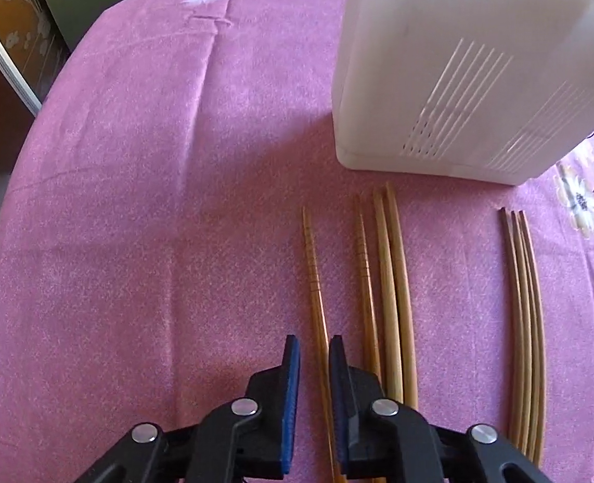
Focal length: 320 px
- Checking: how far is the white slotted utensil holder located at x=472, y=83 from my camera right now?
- Roughly 10 centimetres from the viewpoint.
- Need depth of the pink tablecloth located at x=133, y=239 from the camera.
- Approximately 15 centimetres.
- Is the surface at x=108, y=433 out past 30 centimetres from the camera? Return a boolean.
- False
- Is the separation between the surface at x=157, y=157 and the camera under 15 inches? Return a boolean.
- True
